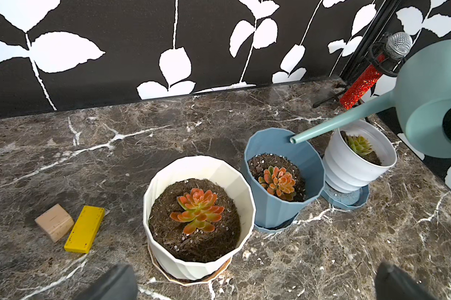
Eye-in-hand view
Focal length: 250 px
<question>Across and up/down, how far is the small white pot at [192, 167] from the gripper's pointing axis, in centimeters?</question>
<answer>9.1 cm left and 11.0 cm down</answer>
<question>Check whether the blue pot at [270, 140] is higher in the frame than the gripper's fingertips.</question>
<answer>yes</answer>
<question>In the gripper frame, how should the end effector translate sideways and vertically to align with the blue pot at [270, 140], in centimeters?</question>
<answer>2.6 cm right and 11.7 cm down</answer>
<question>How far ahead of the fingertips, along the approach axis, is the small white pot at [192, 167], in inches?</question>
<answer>~9.2 in</answer>
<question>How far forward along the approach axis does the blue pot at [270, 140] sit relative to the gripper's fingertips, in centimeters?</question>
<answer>~32.9 cm</answer>
